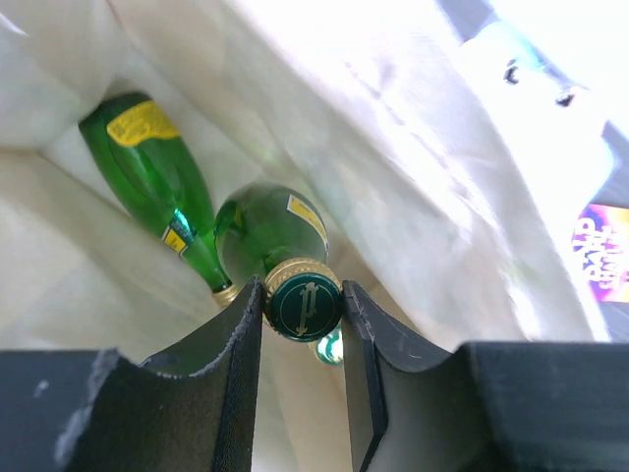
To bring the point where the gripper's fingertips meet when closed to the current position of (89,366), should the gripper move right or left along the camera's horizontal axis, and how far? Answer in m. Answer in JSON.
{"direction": "left", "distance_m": 0.016}

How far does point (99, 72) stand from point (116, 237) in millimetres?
144

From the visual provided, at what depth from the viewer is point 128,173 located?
0.285 m

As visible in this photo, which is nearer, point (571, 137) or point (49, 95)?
point (49, 95)

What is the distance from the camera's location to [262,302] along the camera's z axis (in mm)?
114

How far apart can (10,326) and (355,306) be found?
35.2 centimetres

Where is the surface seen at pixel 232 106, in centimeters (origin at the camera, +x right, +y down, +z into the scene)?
(-6.5, -10.3, 30.1)

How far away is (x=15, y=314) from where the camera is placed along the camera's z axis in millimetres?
326

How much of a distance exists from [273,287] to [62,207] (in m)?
0.287

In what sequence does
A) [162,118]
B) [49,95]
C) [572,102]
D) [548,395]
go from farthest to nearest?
[572,102], [162,118], [49,95], [548,395]

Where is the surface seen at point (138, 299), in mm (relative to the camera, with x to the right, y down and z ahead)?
(-164, 57, 354)

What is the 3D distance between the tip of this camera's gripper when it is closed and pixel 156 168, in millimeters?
194

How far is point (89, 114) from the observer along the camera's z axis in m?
0.276

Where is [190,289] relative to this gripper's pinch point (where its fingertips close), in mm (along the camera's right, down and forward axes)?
(-116, 31, 216)

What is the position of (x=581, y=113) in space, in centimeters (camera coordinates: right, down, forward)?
(32.7, -15.3, 46.9)

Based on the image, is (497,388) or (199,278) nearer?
(497,388)

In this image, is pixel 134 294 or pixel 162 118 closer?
pixel 162 118

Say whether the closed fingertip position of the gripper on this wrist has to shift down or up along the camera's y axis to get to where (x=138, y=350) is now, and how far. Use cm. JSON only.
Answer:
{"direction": "down", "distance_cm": 8.7}

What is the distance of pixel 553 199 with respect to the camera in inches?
18.68

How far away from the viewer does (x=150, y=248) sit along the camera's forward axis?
0.349 metres

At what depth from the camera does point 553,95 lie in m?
0.455

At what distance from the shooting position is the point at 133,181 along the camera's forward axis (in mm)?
286

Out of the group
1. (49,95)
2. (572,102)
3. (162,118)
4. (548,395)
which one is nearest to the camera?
(548,395)

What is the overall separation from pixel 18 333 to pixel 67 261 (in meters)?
0.075

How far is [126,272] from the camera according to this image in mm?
348

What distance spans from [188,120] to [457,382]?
358 mm

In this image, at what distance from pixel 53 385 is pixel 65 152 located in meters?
0.350
